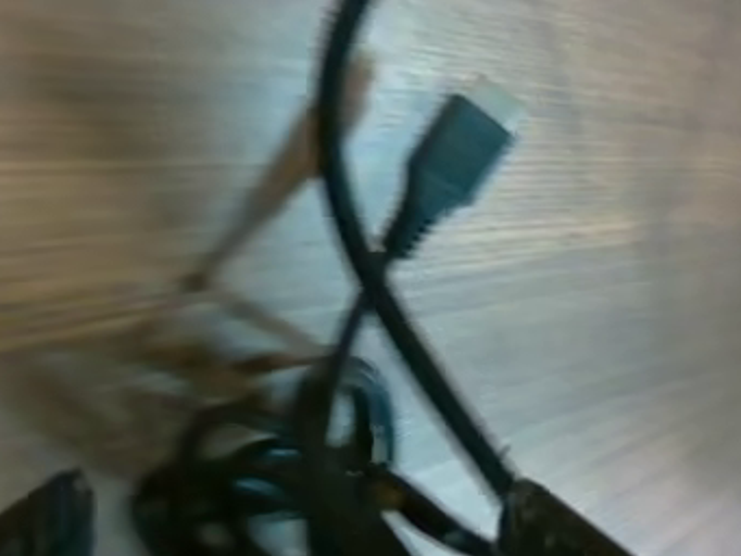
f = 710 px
Do you know how wide the free plug is in cm?

Close to 2.0 cm.

